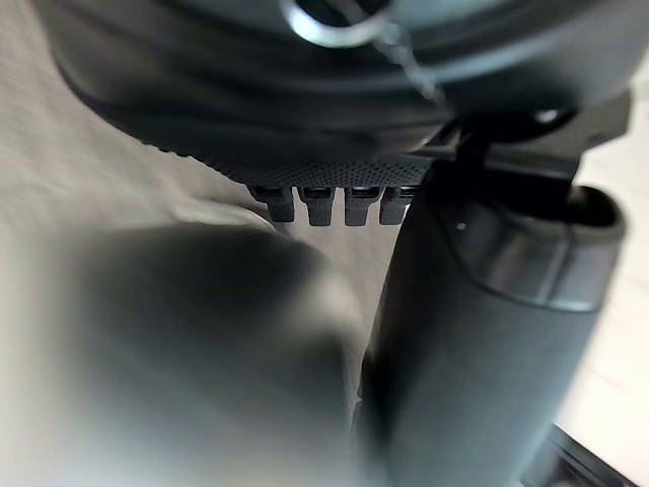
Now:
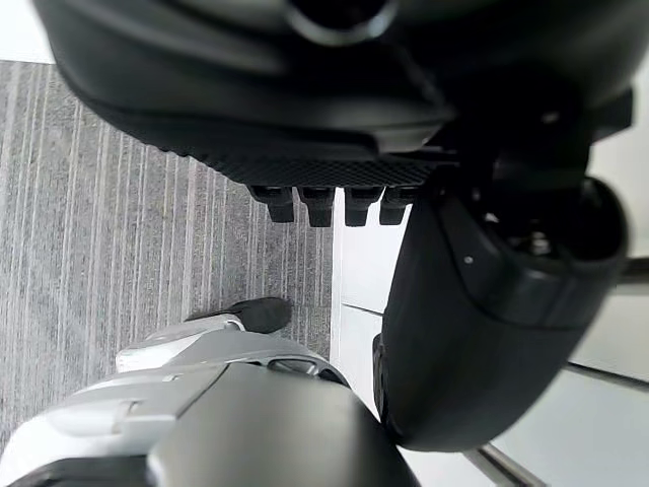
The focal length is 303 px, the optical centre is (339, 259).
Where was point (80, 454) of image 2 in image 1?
out of view
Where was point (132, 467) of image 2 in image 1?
out of view
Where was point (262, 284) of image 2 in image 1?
hidden
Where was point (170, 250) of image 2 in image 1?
hidden
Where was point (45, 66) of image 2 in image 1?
out of view
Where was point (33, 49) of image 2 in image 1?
out of view
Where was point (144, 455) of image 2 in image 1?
out of view
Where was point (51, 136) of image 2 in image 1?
out of view
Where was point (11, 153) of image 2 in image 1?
hidden
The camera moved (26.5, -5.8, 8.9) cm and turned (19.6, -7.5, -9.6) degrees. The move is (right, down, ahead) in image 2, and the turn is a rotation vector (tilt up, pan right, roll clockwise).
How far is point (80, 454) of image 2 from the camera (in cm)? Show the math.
In image 1: out of view, so can't triangulate
Estimated depth ≈ 5.7 cm
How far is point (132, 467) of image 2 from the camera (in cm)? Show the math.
In image 1: out of view, so can't triangulate
Estimated depth ≈ 5.5 cm
